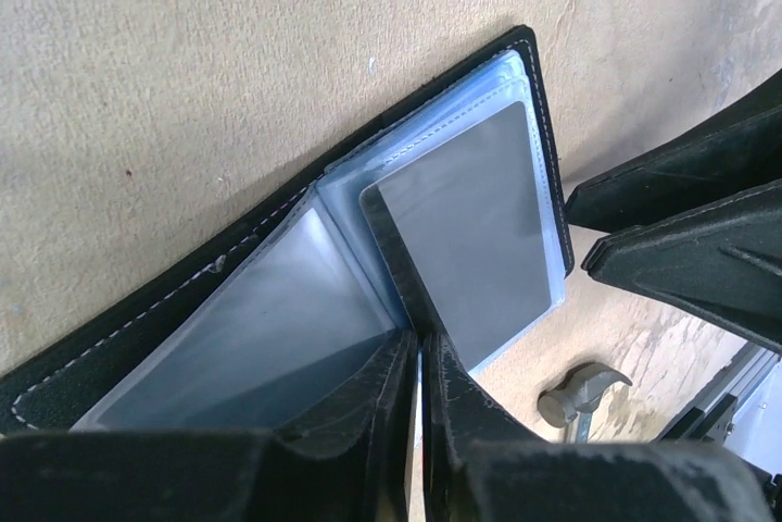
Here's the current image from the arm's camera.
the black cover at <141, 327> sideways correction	left: 5.7 cm
